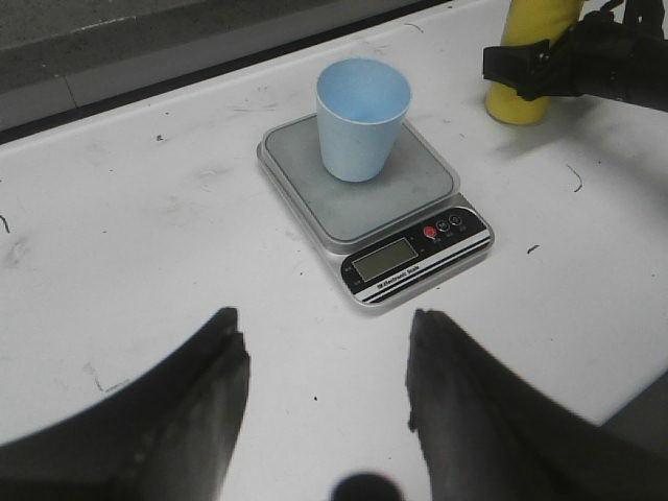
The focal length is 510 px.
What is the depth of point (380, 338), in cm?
40.4
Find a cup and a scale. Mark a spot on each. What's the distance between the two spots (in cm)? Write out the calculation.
Cup: pixel (362, 103), depth ≈ 44.1 cm
Scale: pixel (395, 234), depth ≈ 43.6 cm
Offset in the image plane ≈ 11.6 cm
Depth offset = 44.1 - 43.6 = 0.5 cm
Total distance = sqrt(offset in the image plane^2 + depth offset^2) = sqrt(11.6^2 + 0.5^2) = 11.6 cm
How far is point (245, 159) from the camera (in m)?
0.503
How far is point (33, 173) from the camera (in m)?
0.472
